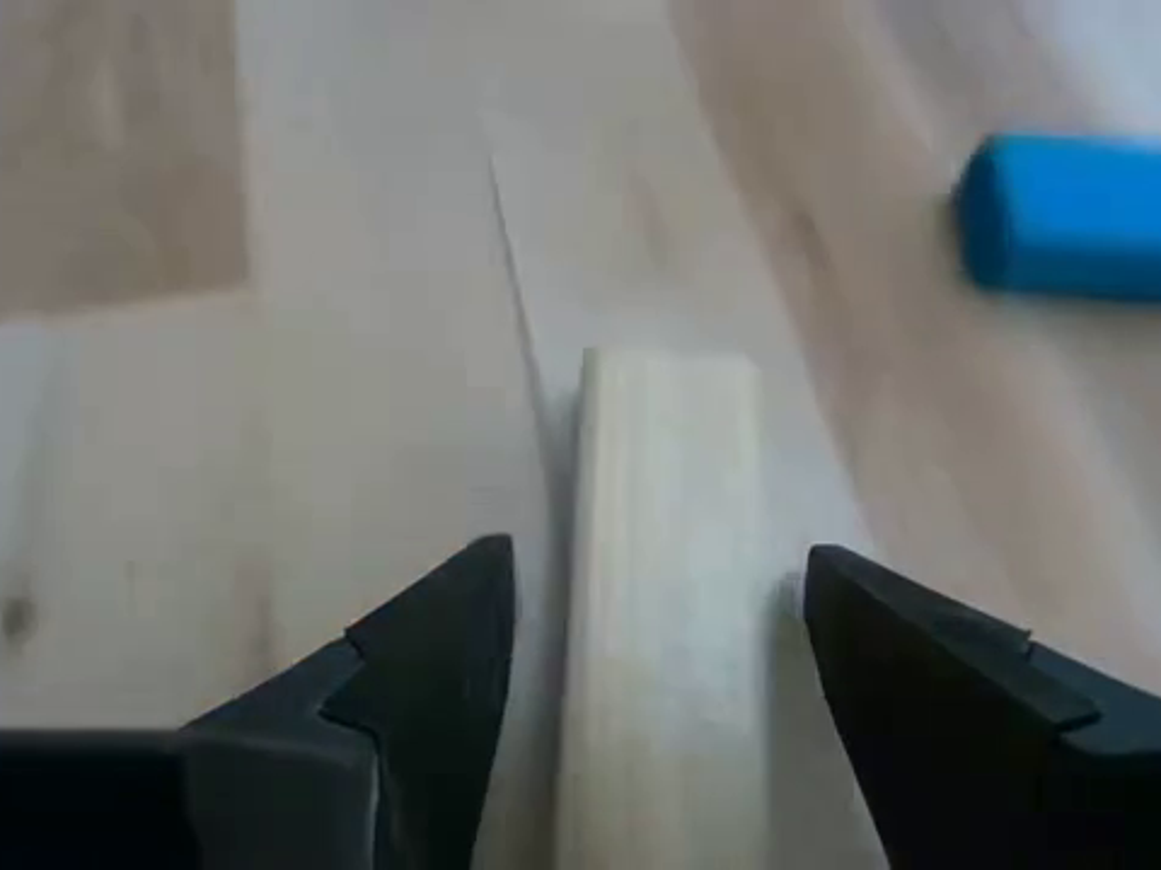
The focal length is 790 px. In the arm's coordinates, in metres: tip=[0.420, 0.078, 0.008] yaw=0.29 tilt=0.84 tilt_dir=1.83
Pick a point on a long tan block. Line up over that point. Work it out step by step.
Long tan block: pixel (668, 557)
Going straight down, the gripper lands at: (668, 575)
Error right in the image ≈ -0.001 m
Error up in the image ≈ 0.001 m
Image right, in the arm's axes = (cos(yaw), sin(yaw)) = (cos(0.29), sin(0.29)) = (0.958, 0.286)
Image up, in the arm's axes = (-sin(yaw), cos(yaw)) = (-0.286, 0.958)
Move = error right * image right + error up * image up = -0.001 * (0.958, 0.286) + 0.001 * (-0.286, 0.958) = (-0.001, 0.001) m
Goal = tip + move = (0.420, 0.078) + (-0.001, 0.001) = (0.419, 0.079) m
Distance to move = sqrt((-0.001)^2 + 0.001^2) = 0.001 m
Lined up before the move (within 0.02 m)? 0.001 < 0.02, so yes
